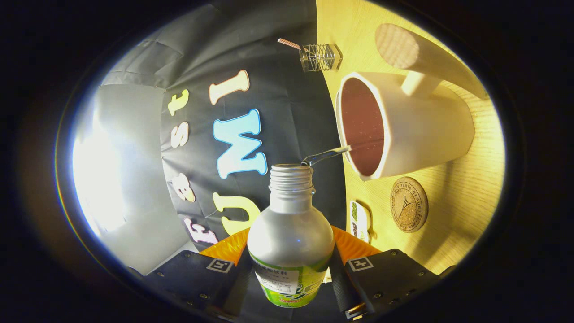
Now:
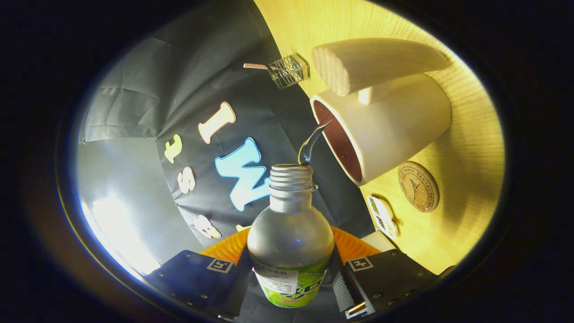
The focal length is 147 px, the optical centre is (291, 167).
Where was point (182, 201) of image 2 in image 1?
[169, 155]
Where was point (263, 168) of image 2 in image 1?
[258, 142]
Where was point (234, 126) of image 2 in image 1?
[244, 95]
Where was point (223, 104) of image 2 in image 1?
[242, 71]
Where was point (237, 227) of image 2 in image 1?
[214, 195]
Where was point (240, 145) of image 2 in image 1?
[243, 113]
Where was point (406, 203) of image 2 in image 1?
[388, 218]
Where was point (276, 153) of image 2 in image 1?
[277, 132]
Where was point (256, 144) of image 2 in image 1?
[260, 116]
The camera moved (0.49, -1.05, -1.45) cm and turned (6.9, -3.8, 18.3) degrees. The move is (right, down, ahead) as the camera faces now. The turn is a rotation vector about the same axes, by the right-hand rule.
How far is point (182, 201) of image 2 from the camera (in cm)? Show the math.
Same point in image 1: (169, 155)
Lens distortion: too large to triangulate
Depth by eye: about 91.6 cm
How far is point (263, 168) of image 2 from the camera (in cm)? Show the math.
Same point in image 1: (258, 142)
Lens distortion: small
Corrected for the turn = (258, 142) rotated by (-6.9, 3.8, -18.3) degrees = (265, 170)
Parallax in x = 265 - 263 = 2 px, too small to triangulate
Depth by eye: about 69.3 cm
